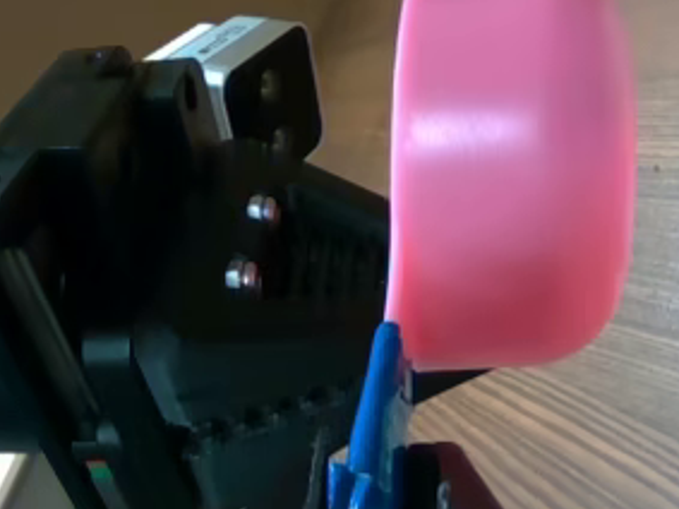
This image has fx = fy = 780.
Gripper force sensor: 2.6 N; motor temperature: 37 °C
Query: Quick one: depth of pixel (356, 322)?
Result: I'd estimate 14.3 centimeters.
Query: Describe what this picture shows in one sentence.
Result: A blue-tipped gripper is at the edge of a smooth pink bowl-like object, with black robot parts on the left and a wood-grain surface behind.
Query: Who is nearer to the camera, the spot at (373, 447) or pixel (495, 351)?
Result: The spot at (373, 447) is nearer the lens.
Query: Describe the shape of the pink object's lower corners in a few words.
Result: Smoothly rounded.
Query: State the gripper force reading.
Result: The gripper force reading is 2.6 N.
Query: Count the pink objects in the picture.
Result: There is one pink object.
Query: Distance of pixel (49, 279) from the lens?
Result: Around 13.3 centimeters.
